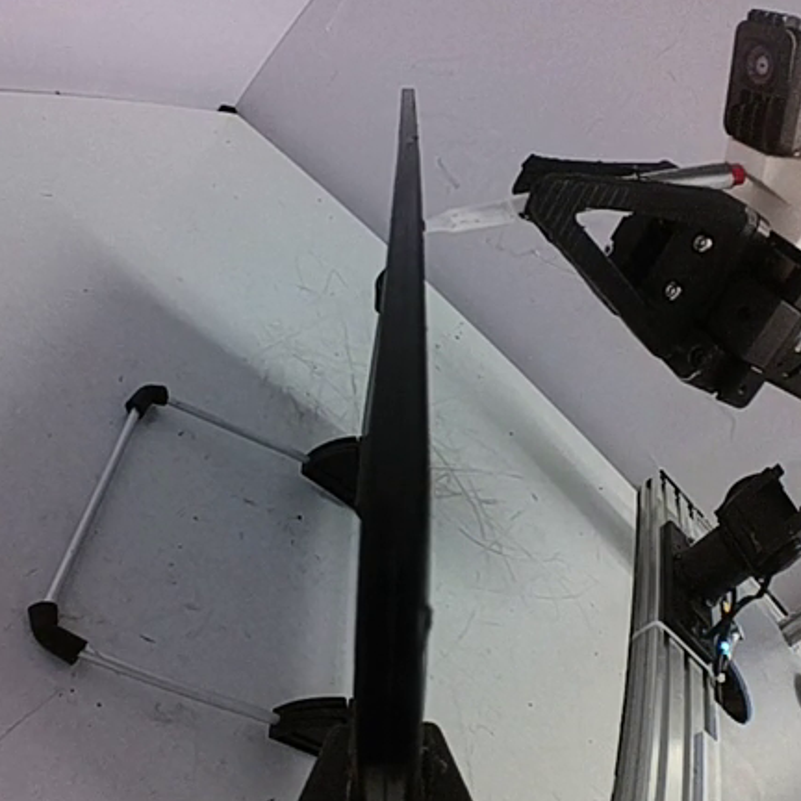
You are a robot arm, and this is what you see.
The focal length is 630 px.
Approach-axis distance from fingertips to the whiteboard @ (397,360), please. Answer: 1.6cm.
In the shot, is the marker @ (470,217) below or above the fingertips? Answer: Above.
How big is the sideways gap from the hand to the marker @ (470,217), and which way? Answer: Right 2.6cm.
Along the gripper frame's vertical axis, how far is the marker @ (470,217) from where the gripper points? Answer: Up 6.2cm.
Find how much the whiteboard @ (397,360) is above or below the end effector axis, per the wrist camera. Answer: Up 5.9cm.
